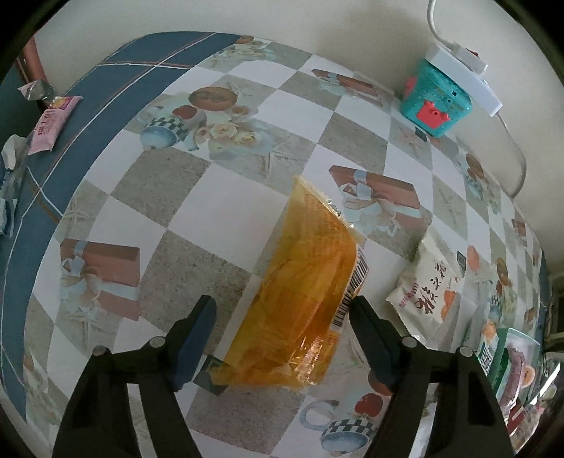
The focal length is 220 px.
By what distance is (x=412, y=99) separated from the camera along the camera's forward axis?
19.2cm

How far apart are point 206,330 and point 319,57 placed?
1.152ft

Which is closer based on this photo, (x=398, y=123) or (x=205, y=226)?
(x=205, y=226)

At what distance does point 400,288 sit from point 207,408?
154mm

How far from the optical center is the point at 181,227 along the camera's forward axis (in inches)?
5.28

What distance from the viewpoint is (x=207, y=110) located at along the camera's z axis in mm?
166

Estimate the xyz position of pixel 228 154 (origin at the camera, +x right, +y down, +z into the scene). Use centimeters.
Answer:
(-4.1, -6.8, 15.5)

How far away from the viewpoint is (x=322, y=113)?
18.7 centimetres

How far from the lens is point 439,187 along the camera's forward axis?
18.9 cm

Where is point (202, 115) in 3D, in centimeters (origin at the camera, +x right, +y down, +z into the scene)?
(-7.2, -11.5, 16.4)

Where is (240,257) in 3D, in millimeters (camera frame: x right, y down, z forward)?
(-26, 10, 135)

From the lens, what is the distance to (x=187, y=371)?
0.214ft

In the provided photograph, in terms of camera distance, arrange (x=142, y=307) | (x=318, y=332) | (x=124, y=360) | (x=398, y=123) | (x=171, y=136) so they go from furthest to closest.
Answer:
(x=398, y=123), (x=171, y=136), (x=142, y=307), (x=318, y=332), (x=124, y=360)

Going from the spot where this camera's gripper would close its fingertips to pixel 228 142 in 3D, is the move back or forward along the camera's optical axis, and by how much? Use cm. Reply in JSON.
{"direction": "forward", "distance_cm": 2.8}

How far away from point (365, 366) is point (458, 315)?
11.6 centimetres

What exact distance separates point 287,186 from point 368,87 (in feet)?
0.713

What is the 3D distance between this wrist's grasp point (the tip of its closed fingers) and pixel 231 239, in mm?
49

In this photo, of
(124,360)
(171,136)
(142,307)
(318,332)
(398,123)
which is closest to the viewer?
(124,360)

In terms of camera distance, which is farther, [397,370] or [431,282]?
[431,282]

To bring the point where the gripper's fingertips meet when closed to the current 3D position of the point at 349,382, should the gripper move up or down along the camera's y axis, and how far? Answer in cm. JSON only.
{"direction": "down", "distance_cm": 6.2}

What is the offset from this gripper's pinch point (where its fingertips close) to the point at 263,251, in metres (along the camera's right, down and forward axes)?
(-0.011, -0.029, 0.008)

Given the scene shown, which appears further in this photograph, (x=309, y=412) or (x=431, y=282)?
(x=431, y=282)

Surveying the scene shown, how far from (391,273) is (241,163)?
0.141 metres

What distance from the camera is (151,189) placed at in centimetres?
13.7

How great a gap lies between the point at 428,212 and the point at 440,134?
0.487 ft

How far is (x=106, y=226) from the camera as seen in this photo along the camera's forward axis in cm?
12.4

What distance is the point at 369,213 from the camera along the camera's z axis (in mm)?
161
